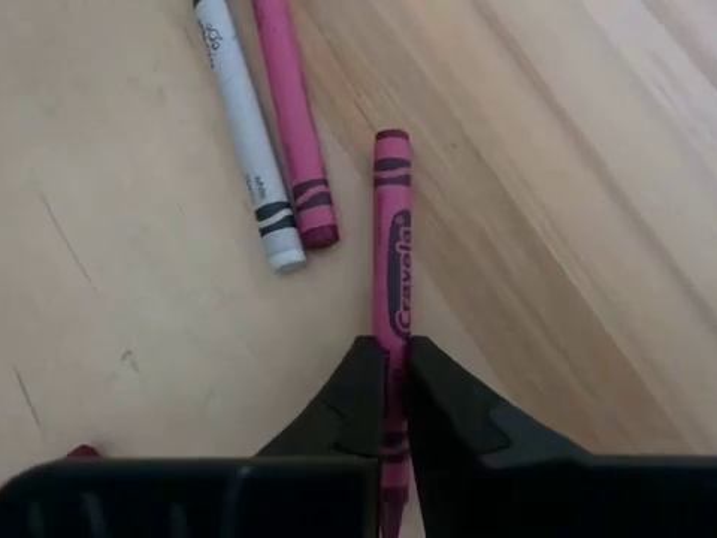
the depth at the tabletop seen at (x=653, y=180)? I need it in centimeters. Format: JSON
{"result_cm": 10.9}
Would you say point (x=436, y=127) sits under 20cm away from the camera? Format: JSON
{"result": true}
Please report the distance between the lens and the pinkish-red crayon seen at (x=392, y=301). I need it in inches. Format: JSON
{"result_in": 3.9}
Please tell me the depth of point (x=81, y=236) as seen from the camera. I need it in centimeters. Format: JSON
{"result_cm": 10.5}
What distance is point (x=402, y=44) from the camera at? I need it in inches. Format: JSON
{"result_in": 4.4}
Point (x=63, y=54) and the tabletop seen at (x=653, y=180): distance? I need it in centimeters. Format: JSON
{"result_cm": 13.7}
